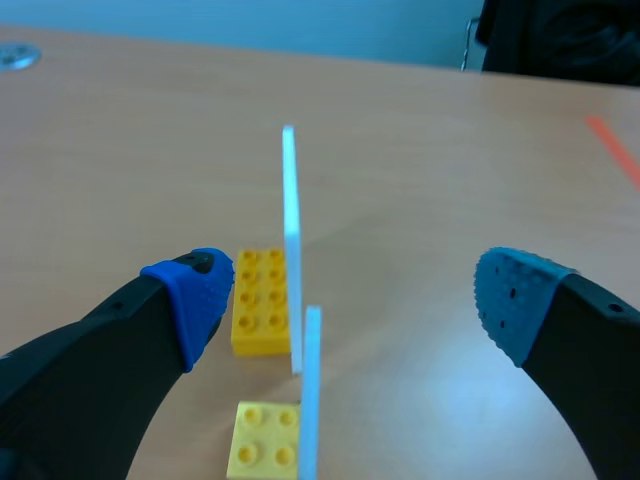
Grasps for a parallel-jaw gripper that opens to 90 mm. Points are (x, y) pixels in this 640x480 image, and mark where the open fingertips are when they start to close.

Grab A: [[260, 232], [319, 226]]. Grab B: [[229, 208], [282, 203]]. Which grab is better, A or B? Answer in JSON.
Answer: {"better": "A", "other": "finger_hits_object"}

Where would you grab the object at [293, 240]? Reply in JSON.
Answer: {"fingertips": [[263, 200], [315, 199]]}

